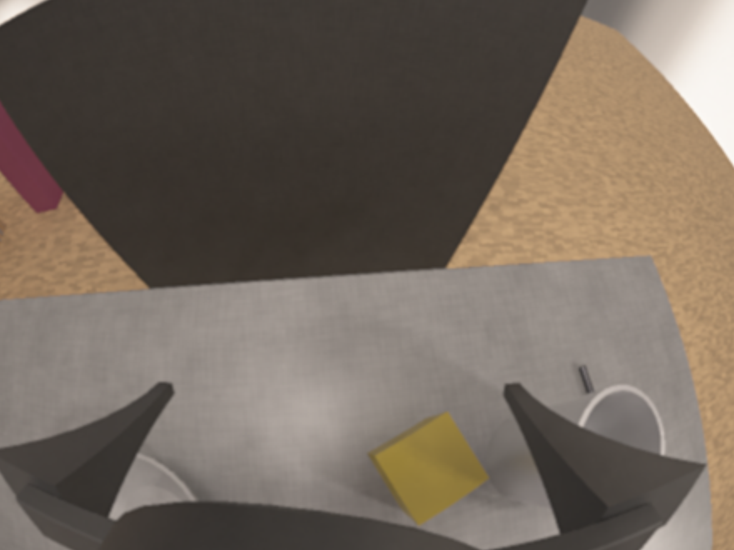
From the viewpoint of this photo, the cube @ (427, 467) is 7.2 inches away.
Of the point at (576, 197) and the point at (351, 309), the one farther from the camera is the point at (576, 197).
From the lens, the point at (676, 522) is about 7.8 inches away.
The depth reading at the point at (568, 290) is 12.1 inches.
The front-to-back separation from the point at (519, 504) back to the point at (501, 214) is 50.6 inches.
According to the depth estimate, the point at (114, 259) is 48.5 inches from the camera.
